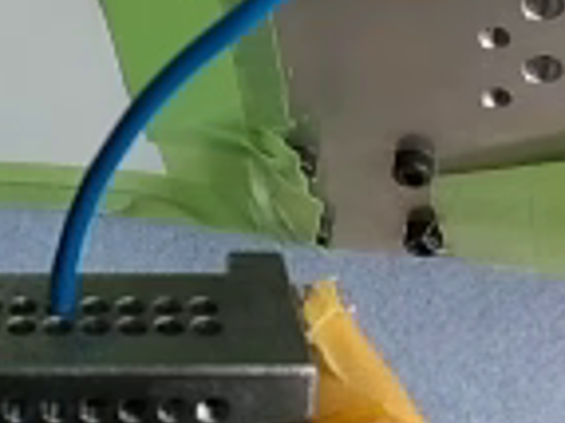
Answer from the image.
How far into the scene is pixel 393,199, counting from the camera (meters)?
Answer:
Maybe 0.341 meters.
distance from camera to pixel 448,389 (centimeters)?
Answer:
Estimated at 45.1 centimeters.
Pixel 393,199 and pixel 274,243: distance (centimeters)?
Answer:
Just about 6.6 centimeters.
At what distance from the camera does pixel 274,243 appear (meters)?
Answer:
It's 0.397 meters away.
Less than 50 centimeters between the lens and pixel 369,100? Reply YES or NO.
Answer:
YES.
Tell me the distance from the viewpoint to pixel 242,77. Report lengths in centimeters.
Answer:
31.4 centimeters, roughly.
